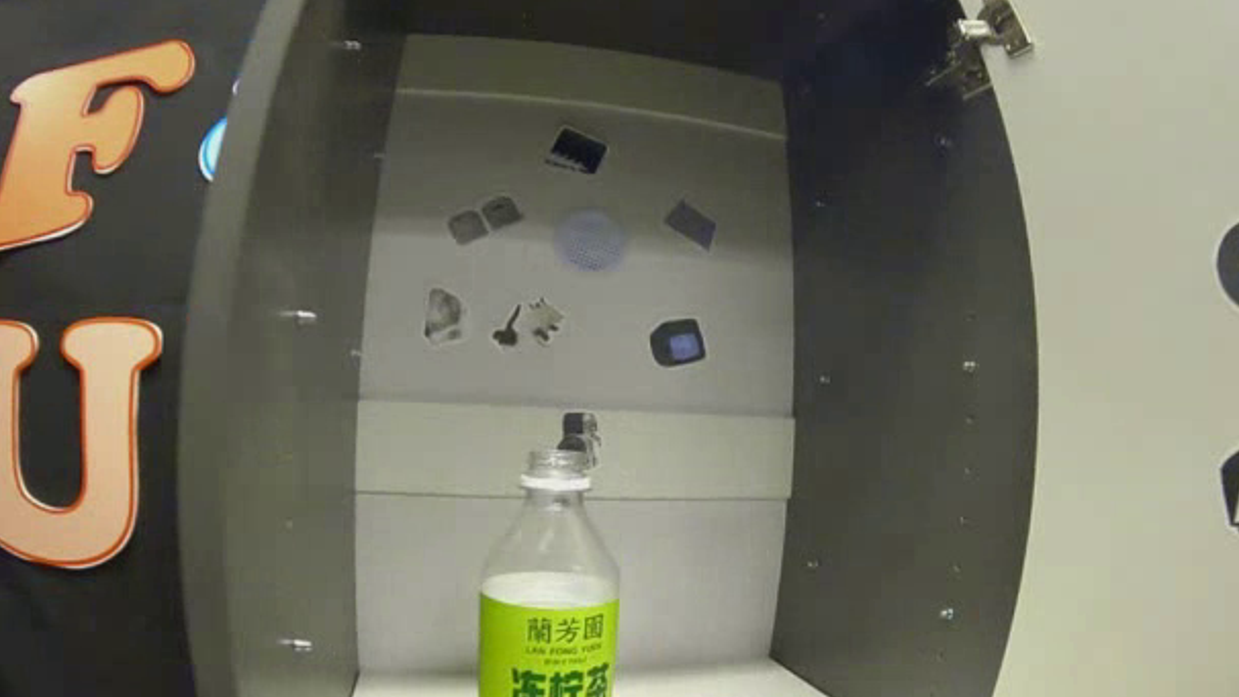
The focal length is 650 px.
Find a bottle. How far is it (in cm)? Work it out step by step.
Position in the image: (548, 575)
Edge pixels: (481, 631), (616, 637)
Apparent span = √((616 − 481)² + (637 − 631)²) = 135 px
Physical span ≈ 5.9 cm
Distance = focal length × physical span / apparent span = 650 × 5.9 / 135 = 28.4 cm
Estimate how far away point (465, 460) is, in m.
0.480
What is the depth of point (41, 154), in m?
0.570
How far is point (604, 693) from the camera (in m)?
0.277
